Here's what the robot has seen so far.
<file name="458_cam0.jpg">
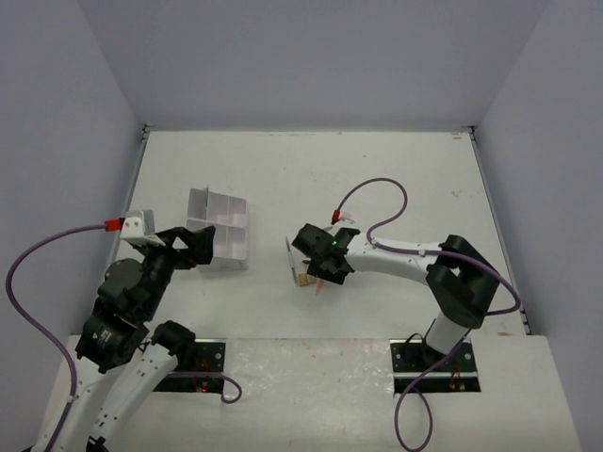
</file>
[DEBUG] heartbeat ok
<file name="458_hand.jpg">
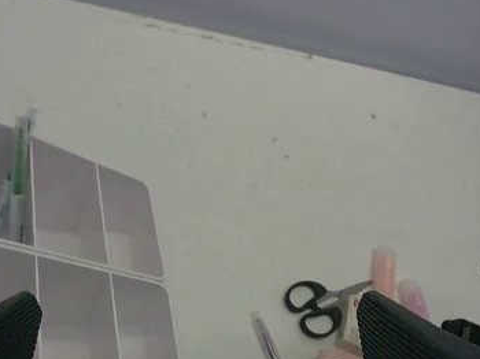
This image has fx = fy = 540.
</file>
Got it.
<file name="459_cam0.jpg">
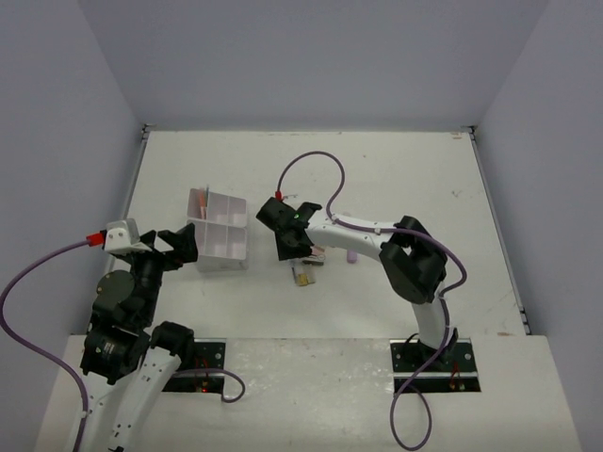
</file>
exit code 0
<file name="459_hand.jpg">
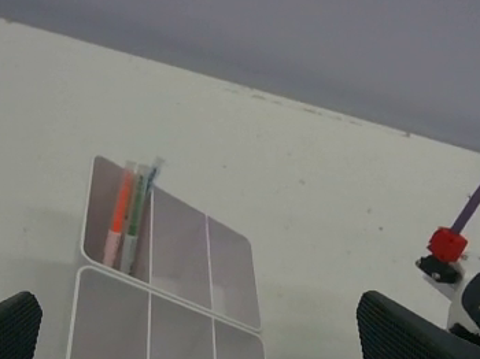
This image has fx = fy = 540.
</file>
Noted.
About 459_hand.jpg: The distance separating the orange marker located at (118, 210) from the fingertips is 0.257 m.
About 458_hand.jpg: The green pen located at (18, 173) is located 0.254 m from the end effector's fingertips.
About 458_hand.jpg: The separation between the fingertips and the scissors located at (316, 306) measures 0.389 m.
